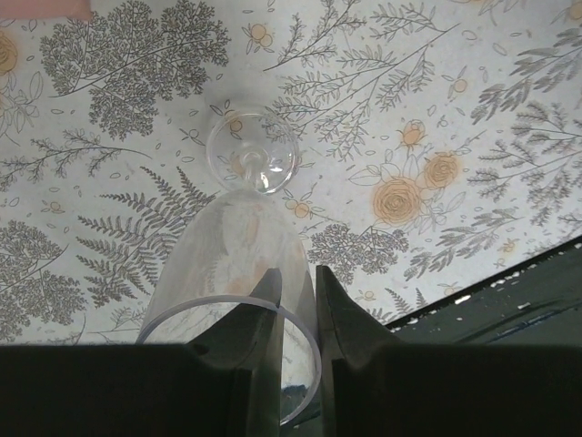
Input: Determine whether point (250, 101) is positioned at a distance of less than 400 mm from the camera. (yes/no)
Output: Yes.
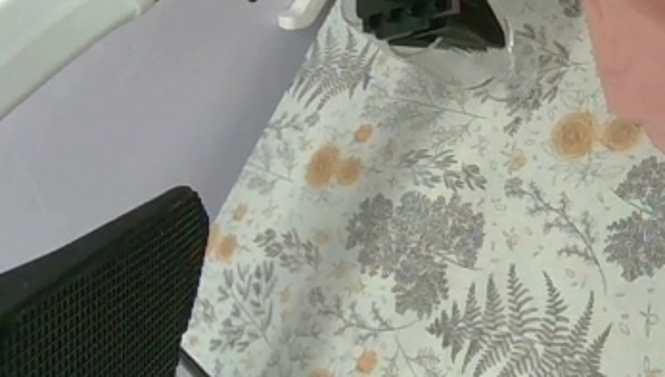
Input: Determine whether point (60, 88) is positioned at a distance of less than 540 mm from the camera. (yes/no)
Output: No.
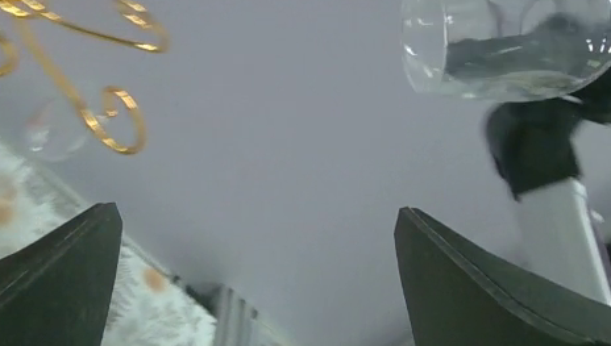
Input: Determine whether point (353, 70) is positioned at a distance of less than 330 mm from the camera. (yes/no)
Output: No.
